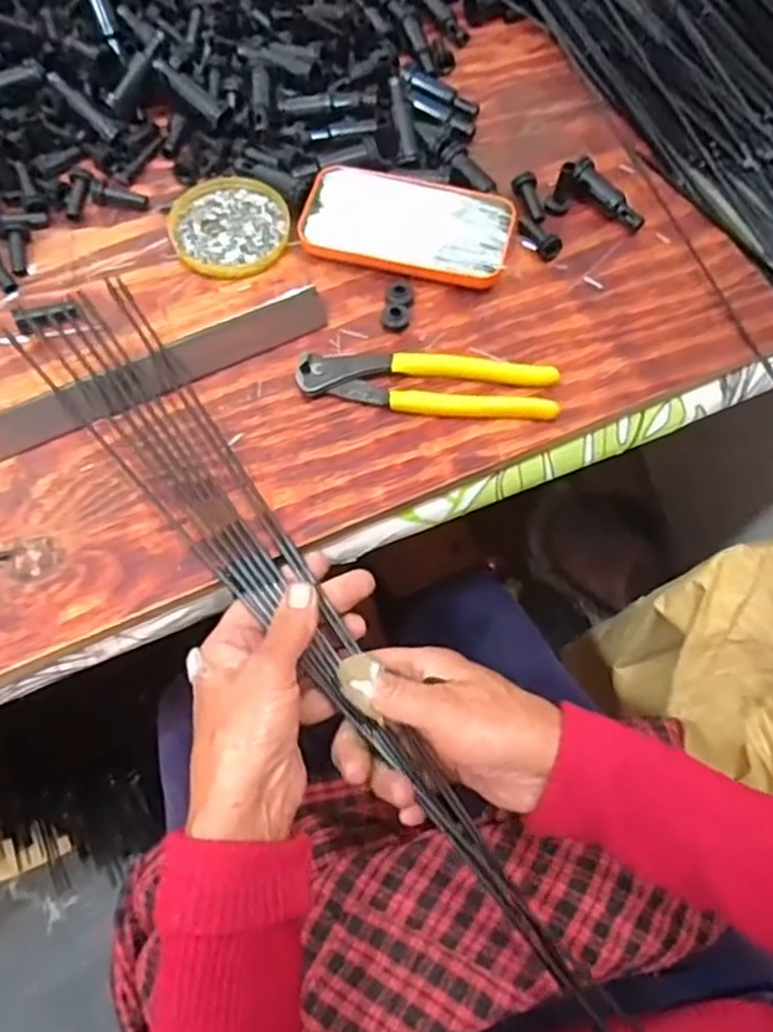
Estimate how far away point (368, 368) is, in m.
0.47
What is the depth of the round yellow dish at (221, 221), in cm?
52.4
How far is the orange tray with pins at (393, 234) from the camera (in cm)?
52.0
